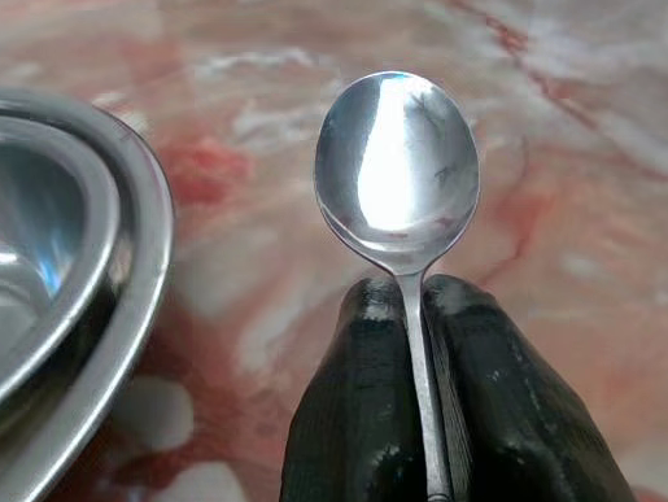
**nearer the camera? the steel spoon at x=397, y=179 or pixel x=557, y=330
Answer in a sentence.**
That would be the steel spoon at x=397, y=179.

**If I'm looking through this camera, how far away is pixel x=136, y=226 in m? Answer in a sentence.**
The depth is 0.128 meters.

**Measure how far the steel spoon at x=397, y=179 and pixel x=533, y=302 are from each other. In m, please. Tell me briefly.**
Just about 0.071 meters.

